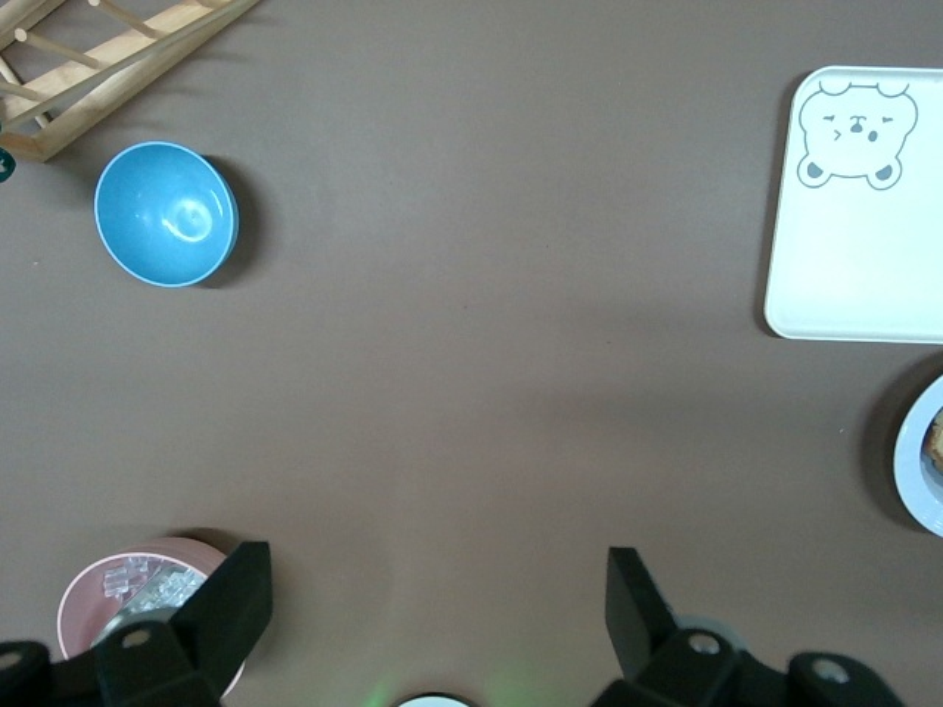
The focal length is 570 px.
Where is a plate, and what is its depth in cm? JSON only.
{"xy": [856, 264], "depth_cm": 58.8}
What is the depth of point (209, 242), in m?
0.584
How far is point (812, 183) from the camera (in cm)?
57.2
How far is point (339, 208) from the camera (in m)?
0.589
